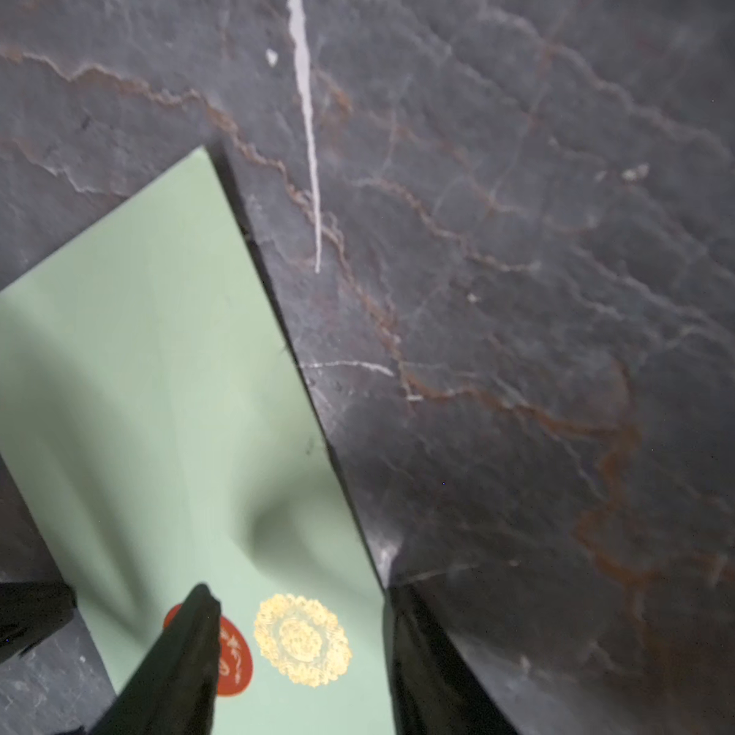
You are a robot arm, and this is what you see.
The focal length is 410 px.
**Question:** Does the distance between the gold seal and the gripper's forward line exceed 3 centimeters?
**Answer:** nope

**Question:** which way does the gold seal located at [301, 639] need to move to get to the green envelope? left or right?
**Answer:** left

**Question:** Quick check: is the hand left or right of the red seal located at [236, 667] in the frame?
**Answer:** right

